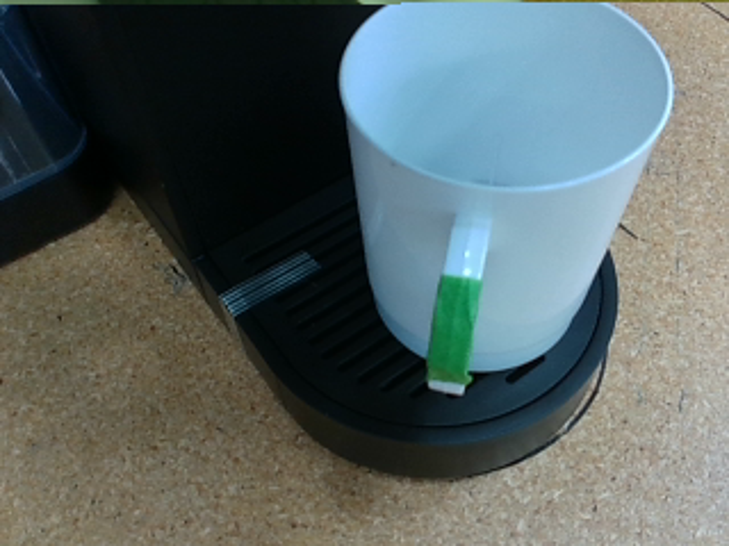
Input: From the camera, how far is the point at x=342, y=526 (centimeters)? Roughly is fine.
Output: 21 centimeters
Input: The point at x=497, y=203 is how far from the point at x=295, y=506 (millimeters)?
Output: 123 millimeters
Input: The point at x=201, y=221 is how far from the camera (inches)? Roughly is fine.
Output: 9 inches
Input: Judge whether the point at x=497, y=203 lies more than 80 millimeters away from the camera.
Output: yes
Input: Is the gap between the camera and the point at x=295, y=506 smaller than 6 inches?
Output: no
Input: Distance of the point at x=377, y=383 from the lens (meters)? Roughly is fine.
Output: 0.20 meters
